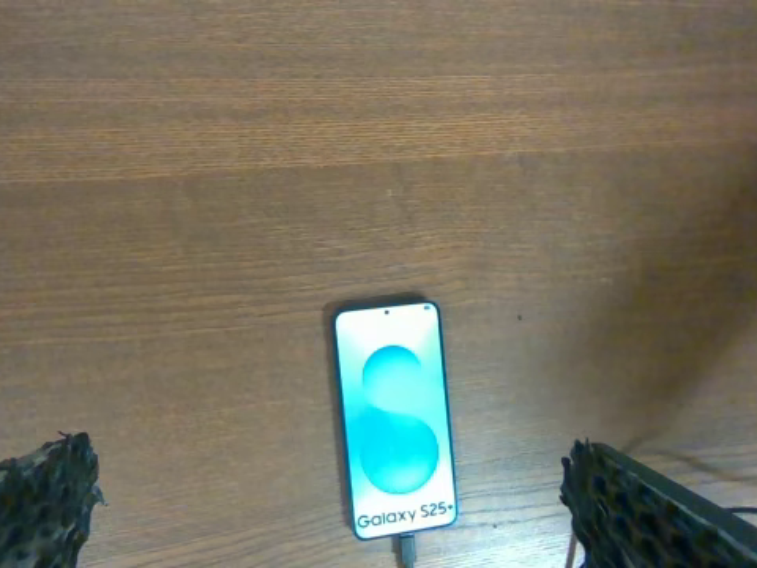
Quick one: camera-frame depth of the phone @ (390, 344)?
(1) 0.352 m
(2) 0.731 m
1
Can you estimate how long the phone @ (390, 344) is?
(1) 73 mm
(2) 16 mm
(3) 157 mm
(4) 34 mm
3
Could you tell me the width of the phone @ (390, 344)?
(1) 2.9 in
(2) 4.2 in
1
